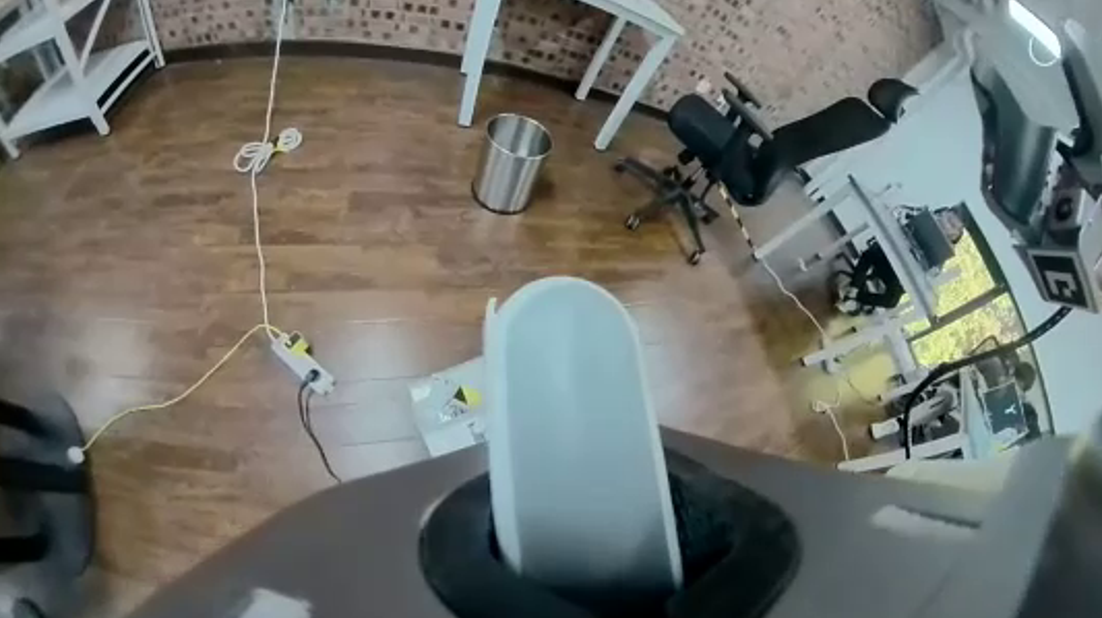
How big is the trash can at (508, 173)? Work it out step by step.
True span: about 37.1 cm
Edge pixels: (499, 213), (523, 117)
Apparent span = sqrt((523 - 499)^2 + (213 - 117)^2) = 99 px
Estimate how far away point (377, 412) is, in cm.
66.8
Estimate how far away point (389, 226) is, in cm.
92.9
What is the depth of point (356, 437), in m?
0.615
